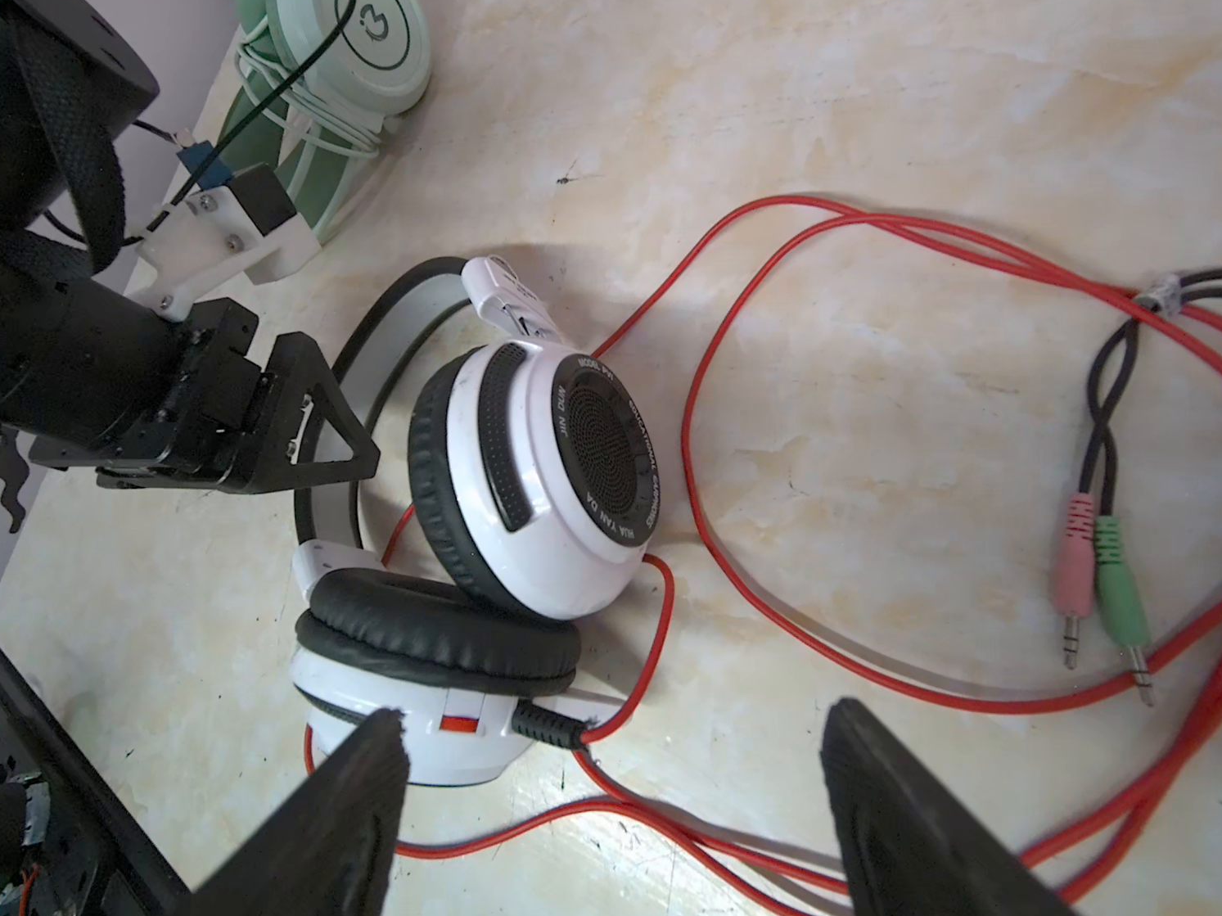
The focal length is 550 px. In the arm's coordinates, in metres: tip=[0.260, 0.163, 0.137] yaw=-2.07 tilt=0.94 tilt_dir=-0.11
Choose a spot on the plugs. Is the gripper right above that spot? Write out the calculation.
Plugs: pixel (1100, 580)
Going straight down, the gripper lands at: (767, 688)
Gap right in the picture ≈ 0.101 m
Gap up in the picture ≈ 0.029 m
Picture right, in the arm's axes = (cos(yaw), sin(yaw)) = (cos(-2.07), sin(-2.07)) = (-0.479, -0.878)
Picture up, in the arm's axes = (-sin(yaw), cos(yaw)) = (0.878, -0.479)
Move = gap right · picture right + gap up · picture up = 0.101 · (-0.479, -0.878) + 0.029 · (0.878, -0.479) = (-0.023, -0.103) m
Goal = tip + move = (0.260, 0.163) + (-0.023, -0.103) = (0.237, 0.060) m
Distance to move = √((-0.023)² + (-0.103)²) = 0.106 m
Lined up (within 0.02 m)? 0.106 ≥ 0.02, so no
